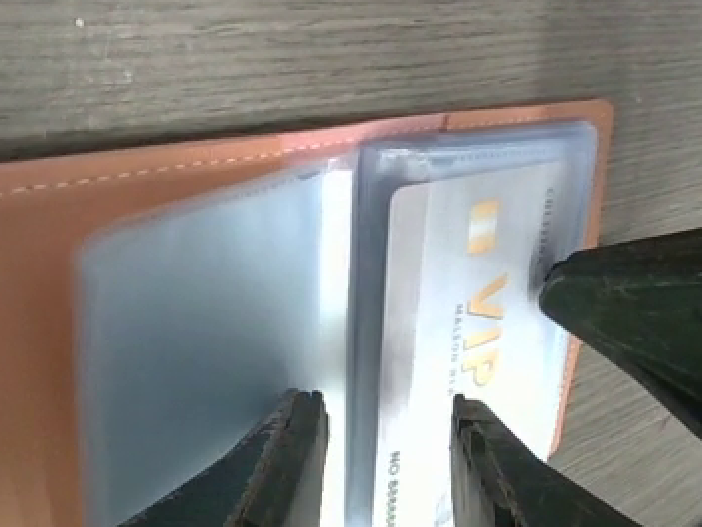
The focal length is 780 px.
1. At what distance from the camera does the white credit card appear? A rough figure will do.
16 cm.
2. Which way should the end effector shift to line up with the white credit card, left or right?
Right.
